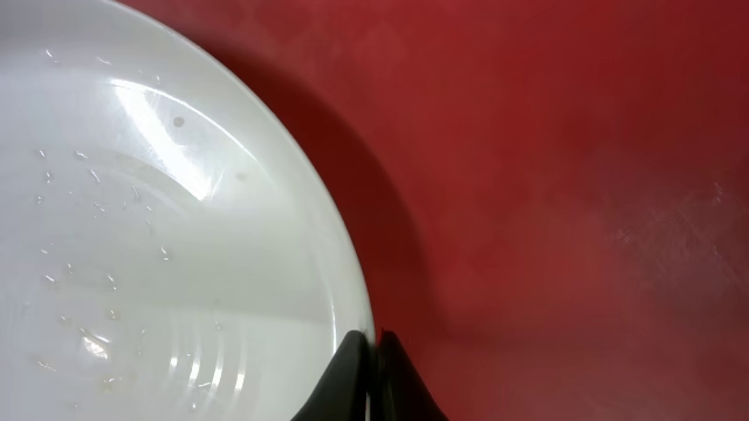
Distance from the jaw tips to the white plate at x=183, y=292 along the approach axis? about 0.7 in
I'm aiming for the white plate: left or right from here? left
